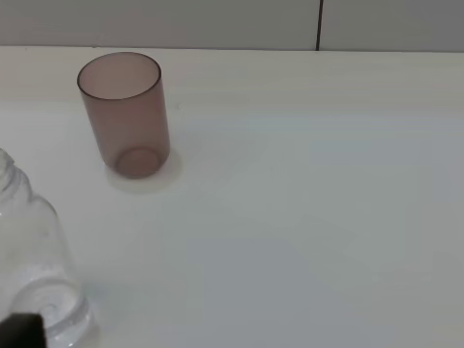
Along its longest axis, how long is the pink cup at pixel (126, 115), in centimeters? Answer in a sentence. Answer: At full length, the pink cup at pixel (126, 115) measures close to 11.3 centimetres.
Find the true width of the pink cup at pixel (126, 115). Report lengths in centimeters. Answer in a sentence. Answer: From the image, the width of the pink cup at pixel (126, 115) is estimated at 6.5 centimetres.
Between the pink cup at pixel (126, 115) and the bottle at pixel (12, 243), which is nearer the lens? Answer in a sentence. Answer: In the comparison between the bottle at pixel (12, 243) and the pink cup at pixel (126, 115), the closer to the camera is the bottle.
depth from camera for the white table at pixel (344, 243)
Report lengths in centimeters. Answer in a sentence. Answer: The white table at pixel (344, 243) has a depth from the camera of 48.3 centimetres.
